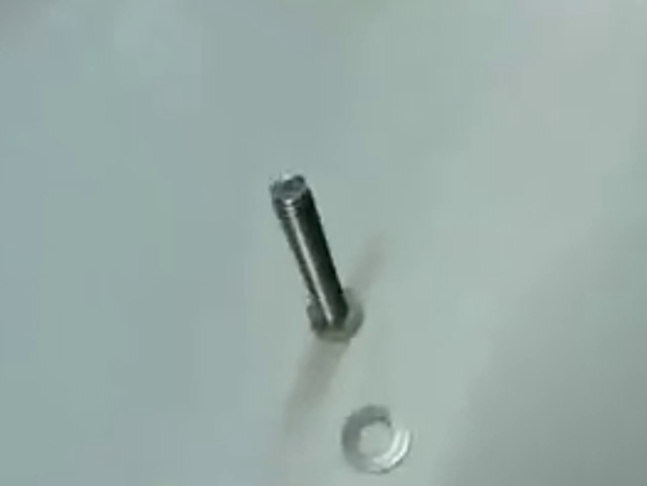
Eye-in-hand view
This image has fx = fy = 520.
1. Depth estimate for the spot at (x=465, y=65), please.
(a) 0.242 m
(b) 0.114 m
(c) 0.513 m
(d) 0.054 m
a
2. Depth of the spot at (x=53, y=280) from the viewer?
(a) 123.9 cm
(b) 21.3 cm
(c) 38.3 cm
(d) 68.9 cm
b
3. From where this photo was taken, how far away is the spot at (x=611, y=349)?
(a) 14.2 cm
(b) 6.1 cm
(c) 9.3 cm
a
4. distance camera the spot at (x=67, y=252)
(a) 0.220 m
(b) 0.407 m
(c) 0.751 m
a
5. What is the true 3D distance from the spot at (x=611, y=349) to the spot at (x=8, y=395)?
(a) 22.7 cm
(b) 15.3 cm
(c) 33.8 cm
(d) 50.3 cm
a
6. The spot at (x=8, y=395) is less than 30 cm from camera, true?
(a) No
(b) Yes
b
